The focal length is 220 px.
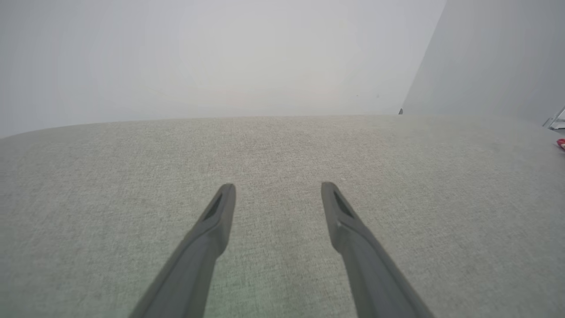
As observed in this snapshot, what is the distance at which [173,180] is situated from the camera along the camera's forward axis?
205mm

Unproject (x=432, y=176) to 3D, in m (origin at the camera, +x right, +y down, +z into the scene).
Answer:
(0.162, 0.028, 0.231)

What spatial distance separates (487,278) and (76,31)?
0.699m

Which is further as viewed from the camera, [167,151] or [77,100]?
[77,100]

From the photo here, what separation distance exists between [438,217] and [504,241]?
0.055 m

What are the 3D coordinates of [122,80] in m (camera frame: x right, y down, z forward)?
(-0.358, -0.159, 0.482)

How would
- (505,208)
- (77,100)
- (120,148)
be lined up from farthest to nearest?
1. (77,100)
2. (120,148)
3. (505,208)

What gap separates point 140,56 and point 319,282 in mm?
544

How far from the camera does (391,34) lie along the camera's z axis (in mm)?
545

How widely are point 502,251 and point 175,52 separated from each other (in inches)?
23.25

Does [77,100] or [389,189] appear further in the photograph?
[77,100]

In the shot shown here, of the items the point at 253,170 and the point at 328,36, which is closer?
the point at 253,170

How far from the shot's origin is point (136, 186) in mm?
198

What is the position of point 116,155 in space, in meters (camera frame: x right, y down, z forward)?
(-0.184, 0.005, 0.239)

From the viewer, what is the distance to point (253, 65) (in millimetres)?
520

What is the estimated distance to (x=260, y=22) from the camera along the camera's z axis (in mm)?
472

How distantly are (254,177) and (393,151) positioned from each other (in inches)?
6.94

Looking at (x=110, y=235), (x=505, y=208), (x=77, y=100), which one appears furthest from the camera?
(x=77, y=100)

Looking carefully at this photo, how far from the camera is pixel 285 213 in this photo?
179mm

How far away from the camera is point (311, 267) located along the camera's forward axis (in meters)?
0.145

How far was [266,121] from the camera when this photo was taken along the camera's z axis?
34.1cm

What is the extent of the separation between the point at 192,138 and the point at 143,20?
0.335 meters

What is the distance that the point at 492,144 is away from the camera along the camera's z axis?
31.4cm
